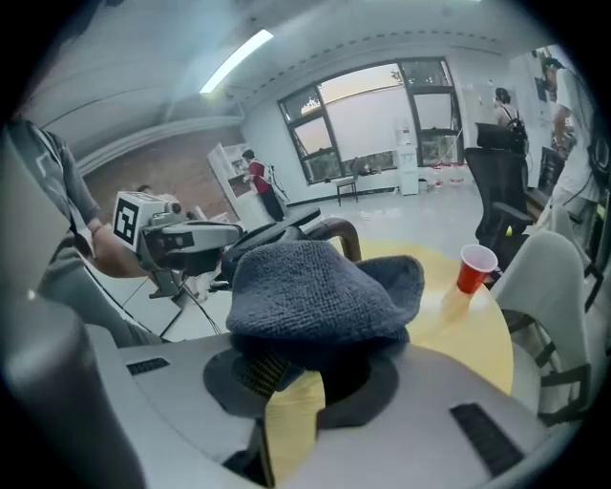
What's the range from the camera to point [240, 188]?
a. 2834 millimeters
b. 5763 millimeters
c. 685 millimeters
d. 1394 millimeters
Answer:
a
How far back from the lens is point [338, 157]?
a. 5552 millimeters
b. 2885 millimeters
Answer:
b
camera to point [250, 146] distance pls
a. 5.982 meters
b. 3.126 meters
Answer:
b
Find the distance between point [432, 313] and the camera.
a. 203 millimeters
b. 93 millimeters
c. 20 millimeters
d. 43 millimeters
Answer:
a
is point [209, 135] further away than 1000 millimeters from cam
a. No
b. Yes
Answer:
b
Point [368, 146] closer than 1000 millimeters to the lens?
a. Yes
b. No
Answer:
b
